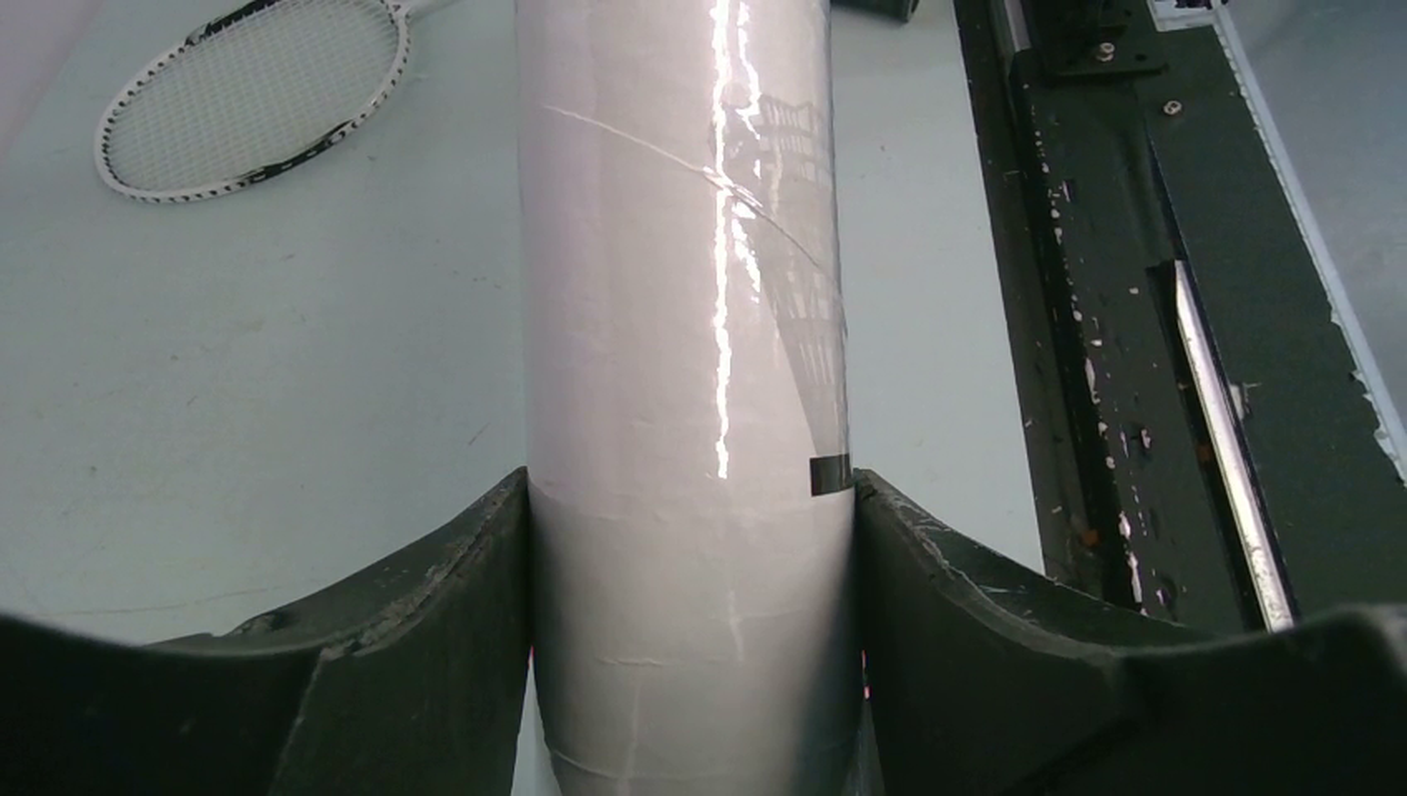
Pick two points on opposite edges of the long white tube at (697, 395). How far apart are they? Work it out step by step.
Real span ~ 5.3 cm
Edges: (529, 402), (844, 390)
Span in the image = sqrt((844 - 529)**2 + (402 - 390)**2) = 315 px
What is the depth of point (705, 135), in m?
0.109
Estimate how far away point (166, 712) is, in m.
0.047
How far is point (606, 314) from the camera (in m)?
0.110
